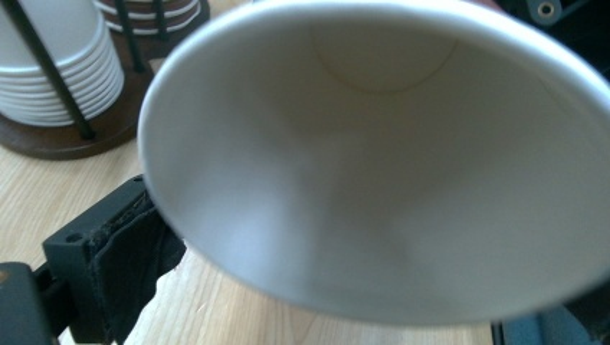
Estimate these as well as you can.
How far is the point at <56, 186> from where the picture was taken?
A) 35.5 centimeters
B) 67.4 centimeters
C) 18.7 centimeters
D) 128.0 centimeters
C) 18.7 centimeters
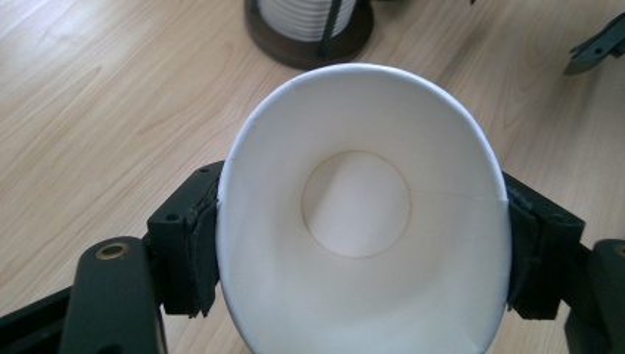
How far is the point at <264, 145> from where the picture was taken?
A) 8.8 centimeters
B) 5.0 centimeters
A) 8.8 centimeters
